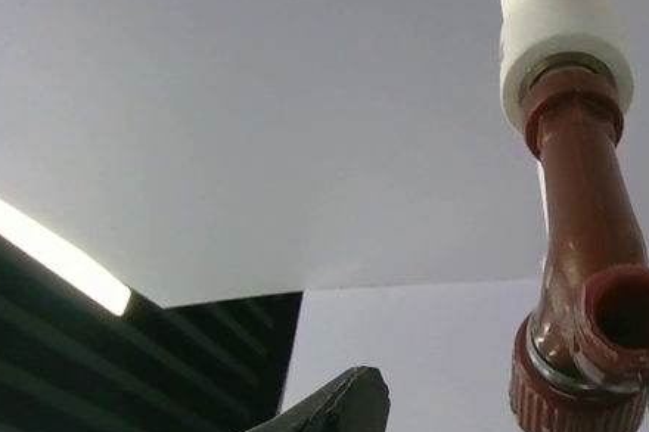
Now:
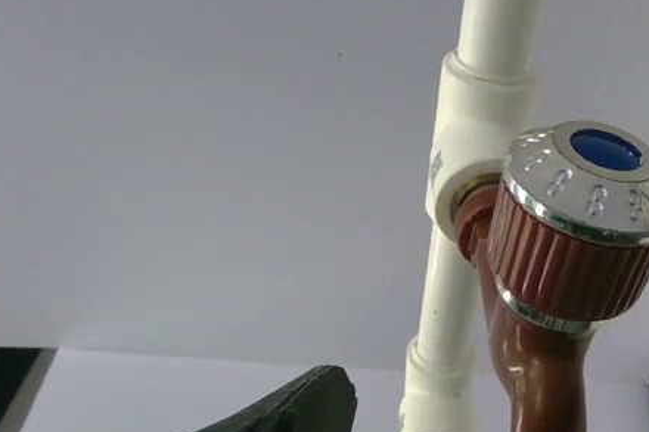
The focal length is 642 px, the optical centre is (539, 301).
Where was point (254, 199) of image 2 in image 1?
[423, 133]
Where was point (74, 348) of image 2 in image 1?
[315, 289]
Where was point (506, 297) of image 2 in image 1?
moved
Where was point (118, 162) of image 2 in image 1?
[303, 123]
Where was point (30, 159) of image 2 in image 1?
[237, 136]
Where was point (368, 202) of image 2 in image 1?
hidden
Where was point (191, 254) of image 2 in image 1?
[382, 194]
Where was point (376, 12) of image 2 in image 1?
out of view
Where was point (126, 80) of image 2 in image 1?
[288, 45]
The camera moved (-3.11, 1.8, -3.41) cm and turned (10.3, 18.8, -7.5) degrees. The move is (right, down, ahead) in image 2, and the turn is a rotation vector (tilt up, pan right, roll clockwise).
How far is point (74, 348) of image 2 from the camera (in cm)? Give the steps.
Match in image 1: (315, 289)
Lens distortion: too large to triangulate
Estimated depth ≈ 93.3 cm
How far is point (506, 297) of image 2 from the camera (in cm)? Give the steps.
Match in image 1: it moved, so can't triangulate
Estimated depth ≈ 13.6 cm
